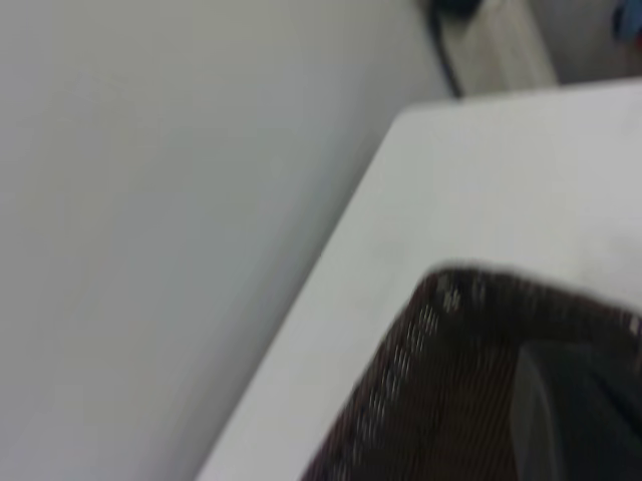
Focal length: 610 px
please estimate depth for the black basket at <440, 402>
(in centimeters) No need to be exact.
Approximately 59 cm.
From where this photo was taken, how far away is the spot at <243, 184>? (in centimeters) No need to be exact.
Roughly 80 cm.
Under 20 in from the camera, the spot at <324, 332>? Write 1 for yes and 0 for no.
0
